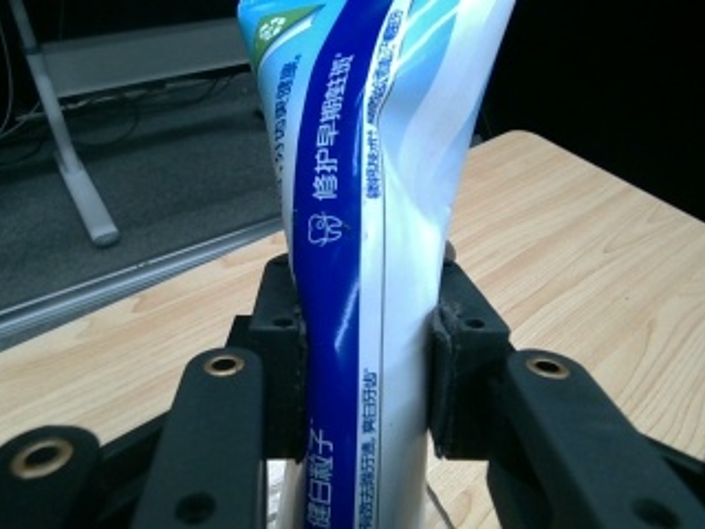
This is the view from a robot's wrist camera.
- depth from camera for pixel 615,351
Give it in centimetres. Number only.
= 35.0
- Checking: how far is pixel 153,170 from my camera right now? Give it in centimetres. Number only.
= 147.9
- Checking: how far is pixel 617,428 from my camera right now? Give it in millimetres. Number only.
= 62
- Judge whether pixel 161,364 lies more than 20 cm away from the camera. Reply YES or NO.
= YES.
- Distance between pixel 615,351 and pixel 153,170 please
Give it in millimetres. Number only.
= 1442
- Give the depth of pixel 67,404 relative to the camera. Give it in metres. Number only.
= 0.269
